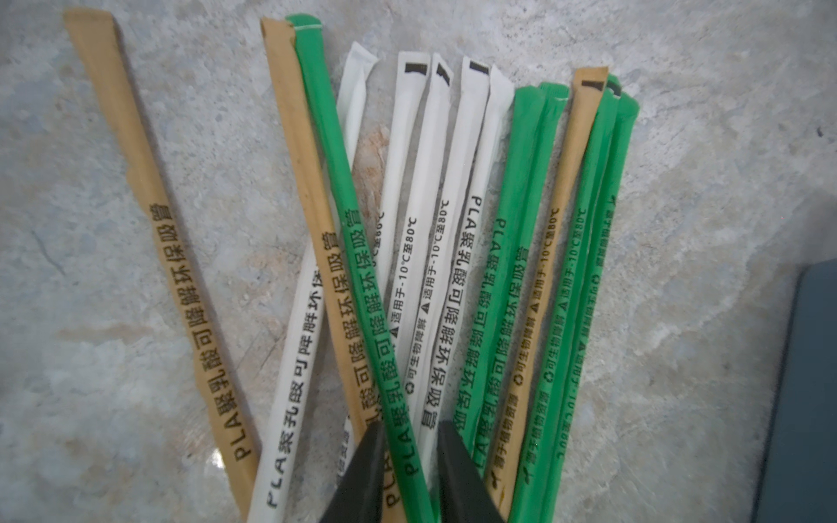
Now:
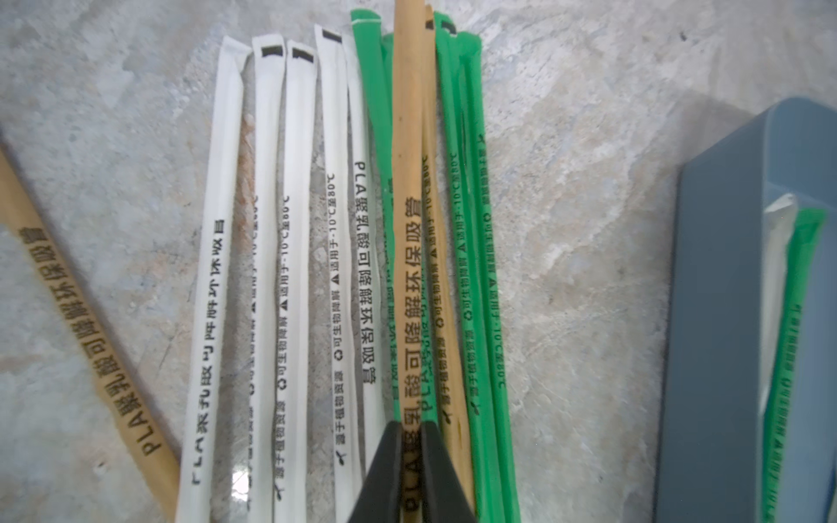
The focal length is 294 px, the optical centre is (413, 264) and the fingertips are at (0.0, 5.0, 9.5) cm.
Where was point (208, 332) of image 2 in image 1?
[304, 346]
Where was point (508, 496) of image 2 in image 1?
out of view
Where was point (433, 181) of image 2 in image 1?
[556, 234]
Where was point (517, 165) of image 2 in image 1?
[637, 233]
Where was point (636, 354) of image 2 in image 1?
[731, 459]
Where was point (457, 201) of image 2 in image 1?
[572, 258]
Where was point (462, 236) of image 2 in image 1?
[567, 294]
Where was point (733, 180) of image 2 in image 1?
out of view
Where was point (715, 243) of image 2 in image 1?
out of view
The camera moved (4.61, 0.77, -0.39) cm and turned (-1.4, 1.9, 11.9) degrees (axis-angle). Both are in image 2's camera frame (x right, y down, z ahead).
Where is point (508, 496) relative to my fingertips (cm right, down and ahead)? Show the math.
Match in image 1: out of view, so can't triangulate
Depth ≈ 12.2 cm
Right of the camera ≈ 4.0 cm
Down from the camera ≈ 9.0 cm
From the fingertips = (right, down, depth) − fingertips = (4.0, 9.0, 12.2) − (0.0, 5.0, 9.5) = (4.0, 4.0, 2.7) cm
If I closed now, would that point be between the fingertips? no
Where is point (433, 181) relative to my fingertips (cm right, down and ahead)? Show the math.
Match in image 1: (556, 234)
Lens distortion: small
With the camera's turn undone = (556, 234) rotated by (1.4, -1.9, -11.9) degrees = (535, 200)
Disparity in x = 535 − 433 = 102 px
Pixels from centre = 535 − 413 = 122 px
Depth = (focal length × move right − pixels from centre × move ahead) ÷ disparity = (294 × 4.61 − 122 × (-0.39)) ÷ 102 = (1355.34 − (-47.58)) ÷ 102 = 1402.92 ÷ 102 = 13.8 cm
Right of the camera ≈ 0.9 cm
Down from the camera ≈ -3.6 cm
From the fingertips = (right, down, depth) − fingertips = (0.9, -3.6, 13.8) − (0.0, 5.0, 9.5) = (0.9, -8.6, 4.3) cm
If I closed now, would that point be between the fingertips? no
